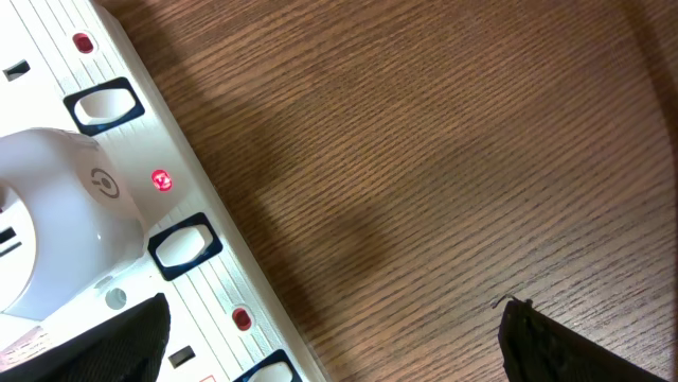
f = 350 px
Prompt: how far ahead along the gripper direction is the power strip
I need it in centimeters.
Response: About 5.2 cm.

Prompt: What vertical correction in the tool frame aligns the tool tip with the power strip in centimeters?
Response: 6.7 cm up.

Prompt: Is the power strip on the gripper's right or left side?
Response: Left.

